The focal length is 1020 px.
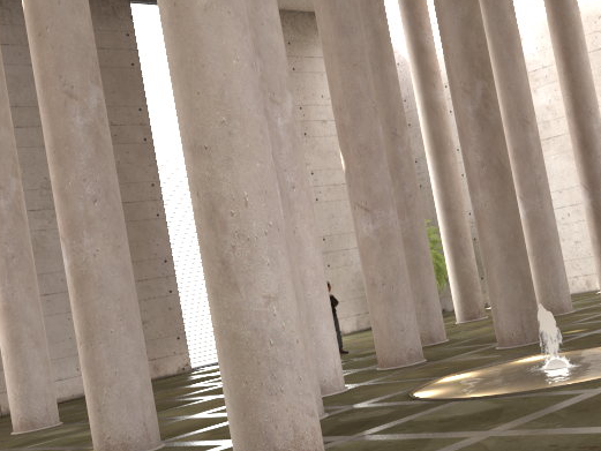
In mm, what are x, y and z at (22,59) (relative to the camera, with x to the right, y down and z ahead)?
(-6958, -4203, 26663)

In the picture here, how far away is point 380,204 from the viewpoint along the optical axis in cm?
1763

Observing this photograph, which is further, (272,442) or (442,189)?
(442,189)

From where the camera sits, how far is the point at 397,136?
70.2 feet

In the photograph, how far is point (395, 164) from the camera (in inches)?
841

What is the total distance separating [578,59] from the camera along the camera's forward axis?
76.8 feet

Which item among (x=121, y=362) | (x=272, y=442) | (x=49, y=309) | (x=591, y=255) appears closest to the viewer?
(x=272, y=442)

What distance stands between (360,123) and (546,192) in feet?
22.7

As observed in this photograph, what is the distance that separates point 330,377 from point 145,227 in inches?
548

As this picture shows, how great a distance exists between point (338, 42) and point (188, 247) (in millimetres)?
12690

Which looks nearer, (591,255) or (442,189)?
(442,189)

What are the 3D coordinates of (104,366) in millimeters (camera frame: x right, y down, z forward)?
(-2342, 1694, 12738)

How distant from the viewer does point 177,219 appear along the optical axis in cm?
2922

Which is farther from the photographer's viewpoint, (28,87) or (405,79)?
(405,79)

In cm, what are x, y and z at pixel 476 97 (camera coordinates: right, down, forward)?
(301, -219, 1723)

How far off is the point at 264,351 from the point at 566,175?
73.6ft

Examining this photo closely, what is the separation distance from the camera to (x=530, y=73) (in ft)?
99.7

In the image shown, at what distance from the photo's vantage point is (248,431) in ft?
29.5

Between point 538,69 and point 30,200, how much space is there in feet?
48.8

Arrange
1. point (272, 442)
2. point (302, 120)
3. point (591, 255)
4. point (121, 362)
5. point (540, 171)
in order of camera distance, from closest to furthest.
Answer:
point (272, 442) < point (121, 362) < point (540, 171) < point (591, 255) < point (302, 120)

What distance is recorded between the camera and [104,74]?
28124mm

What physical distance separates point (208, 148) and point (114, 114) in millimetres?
19571

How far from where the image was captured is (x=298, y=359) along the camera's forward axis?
29.9ft
